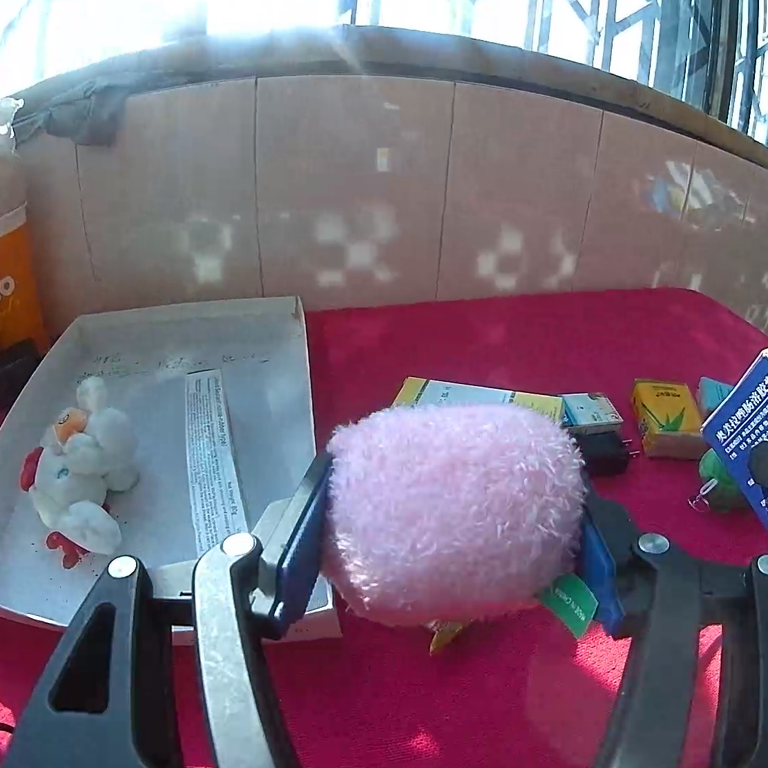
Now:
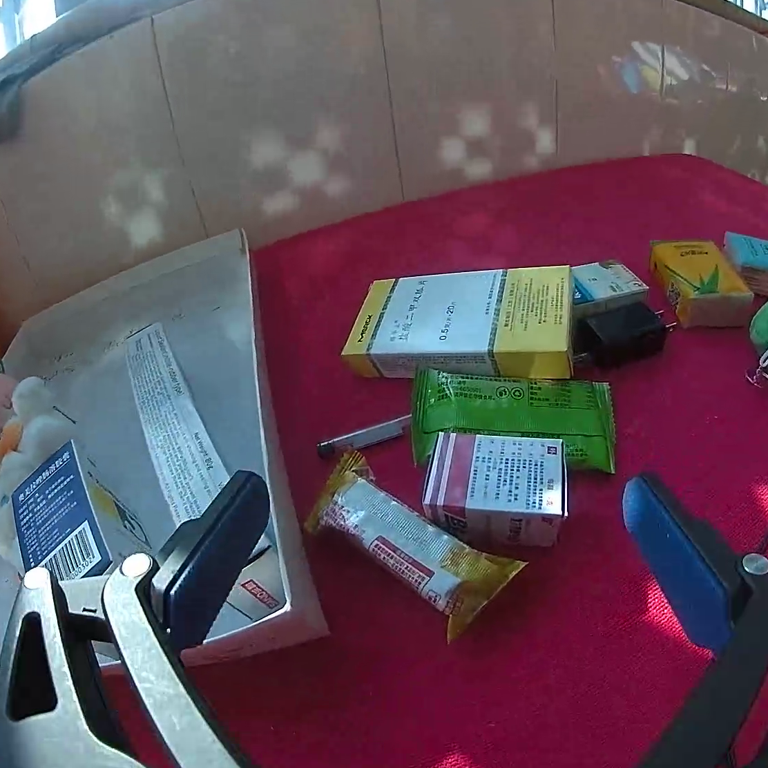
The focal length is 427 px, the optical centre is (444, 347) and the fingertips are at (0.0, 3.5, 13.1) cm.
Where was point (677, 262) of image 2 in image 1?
[652, 401]
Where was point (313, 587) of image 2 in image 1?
[334, 600]
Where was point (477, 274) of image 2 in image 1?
[492, 391]
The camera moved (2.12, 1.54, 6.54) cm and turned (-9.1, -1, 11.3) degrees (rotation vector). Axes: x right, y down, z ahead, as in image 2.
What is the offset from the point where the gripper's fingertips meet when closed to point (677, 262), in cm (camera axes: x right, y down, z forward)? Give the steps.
Same point in image 1: (652, 401)
Lens distortion: too large to triangulate
Estimated depth ≈ 24.8 cm
Right of the camera ≈ 15.4 cm
Down from the camera ≈ -5.6 cm
From the fingertips = (right, down, depth) − fingertips = (15.4, -5.6, 24.8) − (0.0, 3.5, 13.1) = (15.4, -9.1, 11.7) cm
Would the fingertips close on that exact spot? no
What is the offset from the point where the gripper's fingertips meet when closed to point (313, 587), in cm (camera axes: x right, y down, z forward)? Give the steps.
Same point in image 1: (334, 600)
Lens distortion: too large to triangulate
Estimated depth ≈ 13.8 cm
Right of the camera ≈ -5.0 cm
Down from the camera ≈ 9.1 cm
From the fingertips = (right, down, depth) − fingertips = (-5.0, 9.1, 13.8) − (0.0, 3.5, 13.1) = (-5.0, 5.6, 0.7) cm
Would the fingertips close on that exact spot? no
